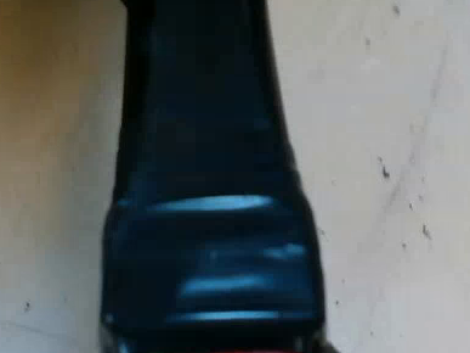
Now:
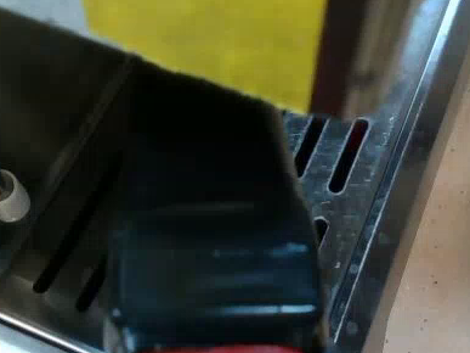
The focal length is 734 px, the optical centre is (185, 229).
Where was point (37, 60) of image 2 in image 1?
out of view
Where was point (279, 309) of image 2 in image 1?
moved
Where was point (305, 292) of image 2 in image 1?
on the gripper
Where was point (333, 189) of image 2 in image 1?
out of view
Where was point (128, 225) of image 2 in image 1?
moved
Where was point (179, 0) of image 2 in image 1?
out of view
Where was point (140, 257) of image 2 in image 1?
moved
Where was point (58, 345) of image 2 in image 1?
out of view
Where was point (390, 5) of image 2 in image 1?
out of view
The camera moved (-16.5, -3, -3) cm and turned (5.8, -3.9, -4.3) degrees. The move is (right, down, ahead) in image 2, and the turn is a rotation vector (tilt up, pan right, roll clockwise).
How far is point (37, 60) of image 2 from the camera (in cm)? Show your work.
In image 1: out of view, so can't triangulate
Depth by eye ≈ 23.7 cm
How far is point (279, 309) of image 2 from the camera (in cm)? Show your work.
In image 1: it moved, so can't triangulate
Depth by eye ≈ 8.8 cm
